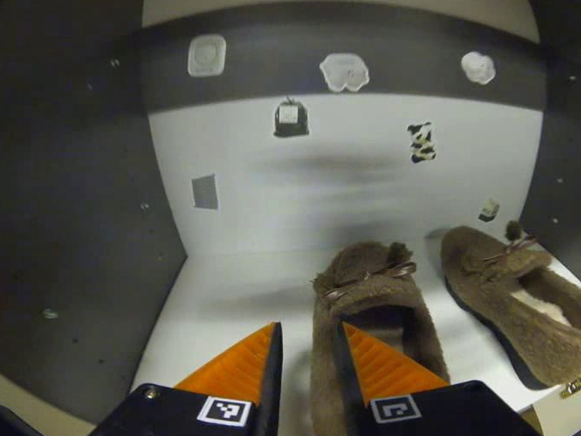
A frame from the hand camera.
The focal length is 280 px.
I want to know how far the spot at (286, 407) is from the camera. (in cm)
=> 15.4
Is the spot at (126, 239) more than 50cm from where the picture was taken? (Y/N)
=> N
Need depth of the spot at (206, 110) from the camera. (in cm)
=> 24.7
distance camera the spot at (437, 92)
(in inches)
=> 9.0
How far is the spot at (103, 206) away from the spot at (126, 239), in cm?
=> 4.3
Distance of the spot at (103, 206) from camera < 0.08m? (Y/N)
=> N
